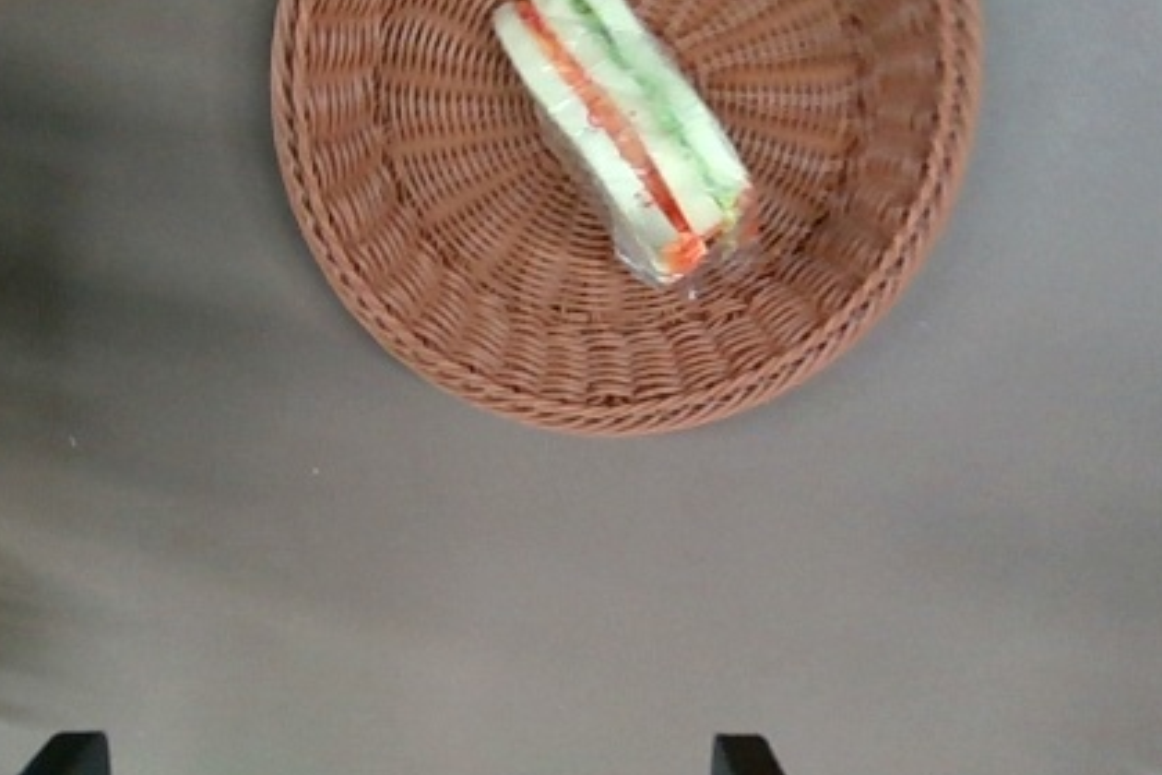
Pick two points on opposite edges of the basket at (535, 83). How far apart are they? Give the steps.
Real size ~ 29.3 cm
Edge pixels: (275, 83), (978, 83)
Apparent size = 978 - 275 = 703 px
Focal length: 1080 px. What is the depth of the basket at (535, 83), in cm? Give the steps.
Depth = focal length * real size / apparent size = 1080 * 29.3 / 703 = 45.0 cm
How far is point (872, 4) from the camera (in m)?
0.455
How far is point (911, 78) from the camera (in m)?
0.449
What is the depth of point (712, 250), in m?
0.500
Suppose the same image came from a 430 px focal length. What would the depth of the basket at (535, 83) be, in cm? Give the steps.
Depth = focal length * real size / apparent size = 430 * 29.3 / 703 = 17.9 cm
